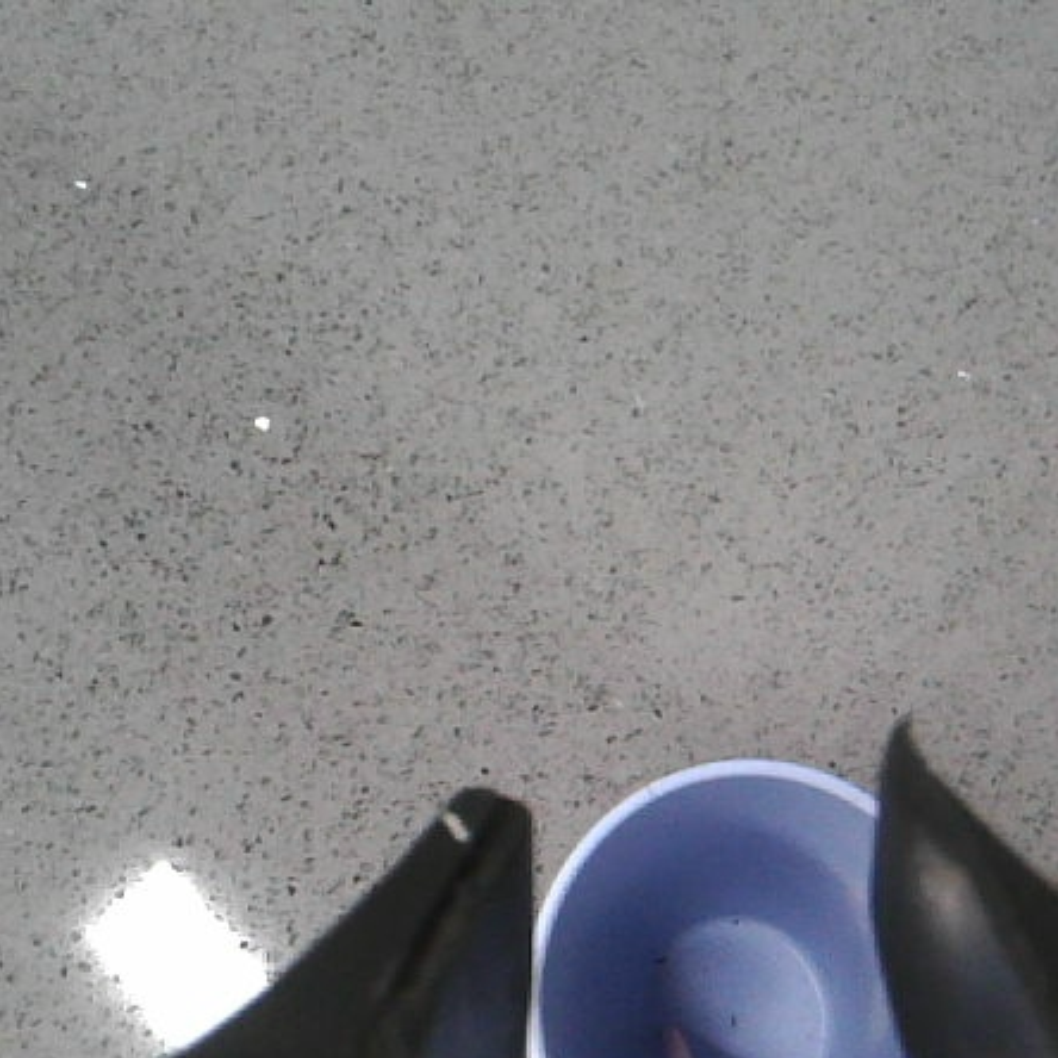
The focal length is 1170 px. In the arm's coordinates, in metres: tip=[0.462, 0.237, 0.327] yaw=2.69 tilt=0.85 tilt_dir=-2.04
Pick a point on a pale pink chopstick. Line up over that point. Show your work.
Pale pink chopstick: at (677, 1054)
Going straight down, the gripper lands at: (690, 1052)
Offset right in the picture ≈ -0.003 m
Offset up in the picture ≈ 0.000 m
Picture right, in the arm's axes = (cos(yaw), sin(yaw)) = (cos(2.69), sin(2.69)) = (-0.900, 0.436)
Picture up, in the arm's axes = (-sin(yaw), cos(yaw)) = (-0.436, -0.900)
Move = offset right × picture right + offset up × picture up = -0.003 × (-0.900, 0.436) + 0.000 × (-0.436, -0.900) = (0.003, -0.001) m
Goal = tip + move = (0.462, 0.237) + (0.003, -0.001) = (0.465, 0.236) m
Length of the move = √(0.003² + (-0.001)²) = 0.003 m
Lined up to begin with (within 0.02 m)? 0.003 < 0.02, so yes
